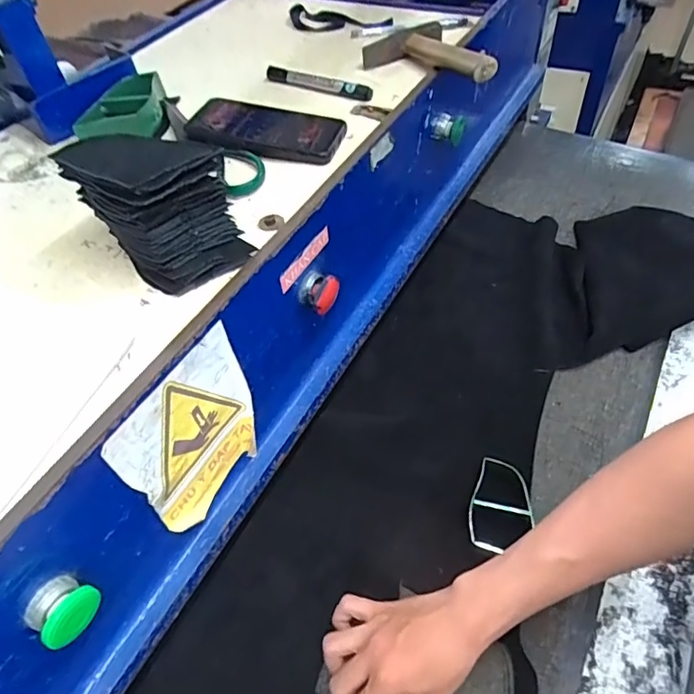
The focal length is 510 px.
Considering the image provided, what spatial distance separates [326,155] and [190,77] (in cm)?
27.7

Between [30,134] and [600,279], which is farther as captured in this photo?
[600,279]

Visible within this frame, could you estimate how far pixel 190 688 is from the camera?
0.479m

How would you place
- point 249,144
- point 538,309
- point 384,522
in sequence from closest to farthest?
point 249,144 → point 384,522 → point 538,309

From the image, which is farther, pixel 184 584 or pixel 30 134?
pixel 30 134

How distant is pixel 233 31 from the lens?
701mm

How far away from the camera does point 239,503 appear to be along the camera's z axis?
0.503 metres

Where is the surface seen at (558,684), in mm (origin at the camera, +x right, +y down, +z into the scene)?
(197, 314, 479)

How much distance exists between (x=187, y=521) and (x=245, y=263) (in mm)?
230

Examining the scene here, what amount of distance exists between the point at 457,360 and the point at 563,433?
161 millimetres

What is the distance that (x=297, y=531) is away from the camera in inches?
22.10

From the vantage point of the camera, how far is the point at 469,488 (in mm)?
596

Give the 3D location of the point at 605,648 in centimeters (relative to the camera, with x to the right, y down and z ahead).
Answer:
(26.0, 30.3, 51.7)

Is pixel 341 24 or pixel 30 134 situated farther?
pixel 341 24

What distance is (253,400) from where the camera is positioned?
481 millimetres

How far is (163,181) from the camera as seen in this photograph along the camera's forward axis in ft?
1.166

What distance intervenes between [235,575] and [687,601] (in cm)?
47.5

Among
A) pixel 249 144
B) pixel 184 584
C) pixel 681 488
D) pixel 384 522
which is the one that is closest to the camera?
pixel 681 488

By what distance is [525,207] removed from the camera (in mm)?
909

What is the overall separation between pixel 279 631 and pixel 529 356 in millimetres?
459

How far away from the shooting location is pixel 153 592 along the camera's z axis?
17.60 inches

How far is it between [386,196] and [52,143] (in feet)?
1.247

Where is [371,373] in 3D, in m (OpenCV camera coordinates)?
(0.032, 0.035, 0.677)
